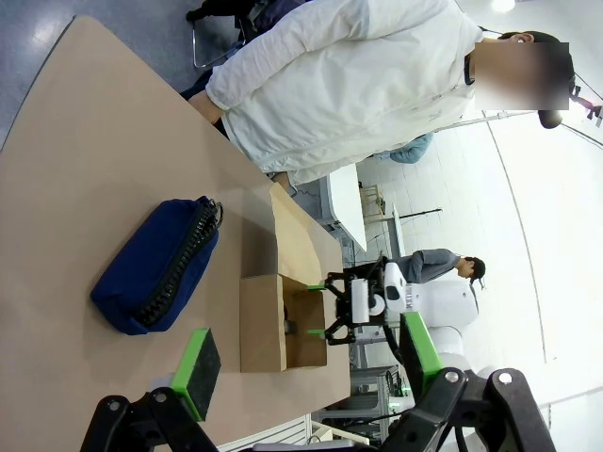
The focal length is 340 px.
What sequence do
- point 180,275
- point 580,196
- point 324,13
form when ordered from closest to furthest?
point 180,275
point 324,13
point 580,196

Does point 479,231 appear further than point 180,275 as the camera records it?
Yes

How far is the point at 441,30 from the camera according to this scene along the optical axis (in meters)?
0.61

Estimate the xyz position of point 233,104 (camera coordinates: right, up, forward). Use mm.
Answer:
(-158, 289, 730)

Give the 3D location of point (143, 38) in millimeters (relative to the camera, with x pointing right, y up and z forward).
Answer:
(-843, 1023, 1473)

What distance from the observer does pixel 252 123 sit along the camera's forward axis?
31.14 inches

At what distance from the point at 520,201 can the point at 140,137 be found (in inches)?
187.95

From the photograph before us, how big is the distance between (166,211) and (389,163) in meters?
4.85

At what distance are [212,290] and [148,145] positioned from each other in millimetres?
261

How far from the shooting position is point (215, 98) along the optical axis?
2.327ft

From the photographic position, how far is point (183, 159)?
547 millimetres

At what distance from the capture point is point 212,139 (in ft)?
2.08

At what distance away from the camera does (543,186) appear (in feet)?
12.72

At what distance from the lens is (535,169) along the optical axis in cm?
399.3

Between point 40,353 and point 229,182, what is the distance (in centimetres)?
48.5

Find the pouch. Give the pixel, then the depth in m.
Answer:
(155, 269), 0.355 m

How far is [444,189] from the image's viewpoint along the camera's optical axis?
4498mm

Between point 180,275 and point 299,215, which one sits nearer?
point 180,275
